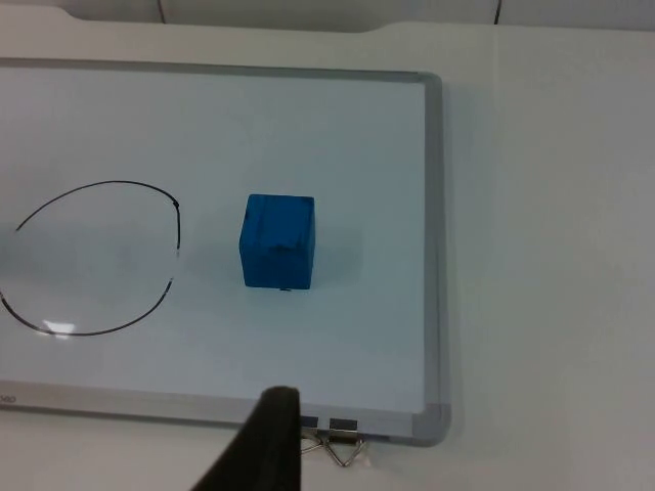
**Tell me the distance between the camera and the binder clip seen at (x=343, y=450). I need it in inches. Digits only.**
15.3

**Would the blue cube seen at (x=277, y=242) be more than 40 inches from the camera in this shot? Reply YES or NO.**
NO

**Depth estimate for the spot at pixel (x=368, y=372), please. I need it in inches. Digits only.**
16.3

**How far is the binder clip seen at (x=343, y=450) away from the blue cube seen at (x=277, y=242)? I need it in inches. Digits only.**
5.6

**Which is closer: the spot at pixel (x=614, y=289), the spot at pixel (x=485, y=164)?**
spot at pixel (x=614, y=289)

**The spot at pixel (x=637, y=185) or the spot at pixel (x=253, y=97): which one is farther away from the camera?**
spot at pixel (x=253, y=97)

